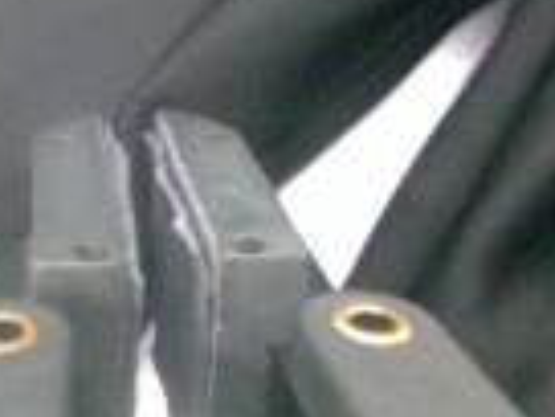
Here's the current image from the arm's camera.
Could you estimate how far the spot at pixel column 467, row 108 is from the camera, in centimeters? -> 10.6 centimeters
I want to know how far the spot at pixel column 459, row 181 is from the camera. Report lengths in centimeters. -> 10.4 centimeters
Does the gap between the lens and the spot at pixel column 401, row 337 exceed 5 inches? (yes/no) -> No
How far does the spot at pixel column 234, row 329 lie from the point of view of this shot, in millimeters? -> 77 millimeters
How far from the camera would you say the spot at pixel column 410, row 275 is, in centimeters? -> 10.1 centimeters
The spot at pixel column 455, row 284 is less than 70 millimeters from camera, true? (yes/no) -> No
